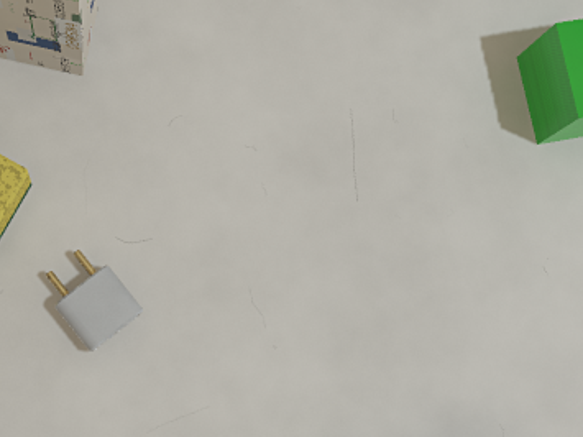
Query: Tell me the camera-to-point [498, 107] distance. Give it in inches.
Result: ~24.8 in
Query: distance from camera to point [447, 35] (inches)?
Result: ~24.9 in
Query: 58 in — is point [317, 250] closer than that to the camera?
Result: Yes
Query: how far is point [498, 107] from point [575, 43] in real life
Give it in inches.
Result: ~2.5 in
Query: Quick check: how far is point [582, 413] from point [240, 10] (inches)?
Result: ~12.1 in
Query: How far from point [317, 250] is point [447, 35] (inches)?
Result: ~6.1 in
